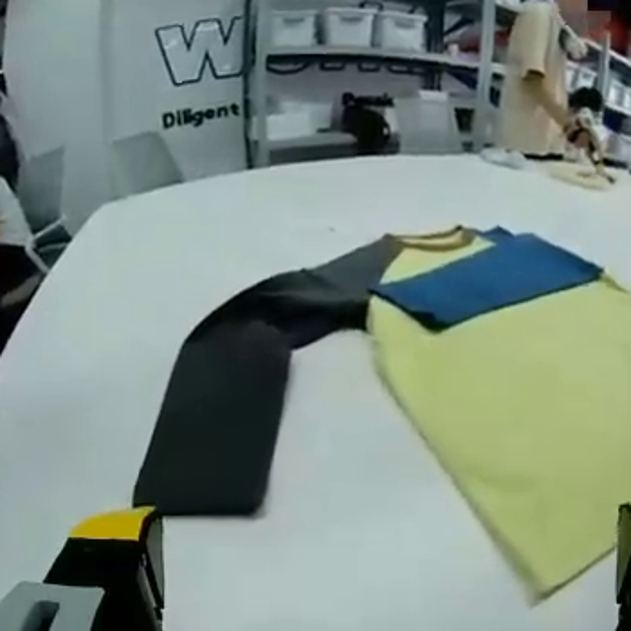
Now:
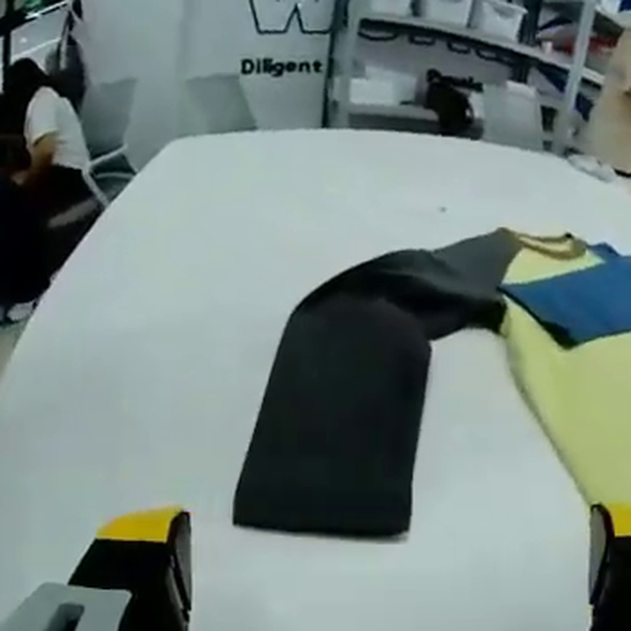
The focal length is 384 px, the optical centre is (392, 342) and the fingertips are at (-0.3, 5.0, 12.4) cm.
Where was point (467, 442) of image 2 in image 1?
[326, 433]
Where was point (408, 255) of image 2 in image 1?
[289, 276]
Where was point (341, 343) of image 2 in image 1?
[220, 364]
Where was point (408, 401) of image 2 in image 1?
[269, 408]
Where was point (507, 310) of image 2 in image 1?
[370, 308]
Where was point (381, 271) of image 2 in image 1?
[261, 294]
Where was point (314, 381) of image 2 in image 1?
[196, 399]
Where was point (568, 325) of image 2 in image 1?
[438, 310]
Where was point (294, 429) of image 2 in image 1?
[178, 445]
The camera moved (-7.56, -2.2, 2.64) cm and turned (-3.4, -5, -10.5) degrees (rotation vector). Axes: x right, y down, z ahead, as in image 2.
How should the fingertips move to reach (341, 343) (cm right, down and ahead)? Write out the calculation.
In image 1: (220, 364)
Lens distortion: too large to triangulate
Estimated depth ≈ 26.2 cm
Right of the camera = (x - centre x) × depth / focal length = (341 - 392) × 26.2 / 384 = -3.5 cm
Down from the camera = (y - centre y) × depth / focal length = (343 - 342) × 26.2 / 384 = 0.1 cm
From the fingertips = (right, down, depth) - fingertips = (-3.5, 0.1, 26.2) - (-0.3, 5.0, 12.4) = (-3.2, -4.9, 13.8) cm
If I closed now, would that point be between the fingertips? no
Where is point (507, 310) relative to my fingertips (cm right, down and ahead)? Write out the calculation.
In image 1: (370, 308)
Lens distortion: small
Corrected for the turn = (370, 308) rotated by (3.4, 5, 10.5) degrees = (412, 285)
Disparity in x = 412 - 507 = -95 px
Pixels from centre = 412 - 392 = 20 px
Depth = (focal length × move right - pixels from centre × move ahead) / disparity = (384 × (-7.56) - 20 × 2.64) / (-95) = (-2903.04 - 52.8) / (-95) = -2955.84 / (-95) = 31.1 cm
Right of the camera ≈ 9.6 cm
Down from the camera ≈ -2.6 cm
From the fingertips = (right, down, depth) - fingertips = (9.6, -2.6, 31.1) - (-0.3, 5.0, 12.4) = (9.9, -7.6, 18.7) cm
If I closed now, would that point be between the fingertips? no
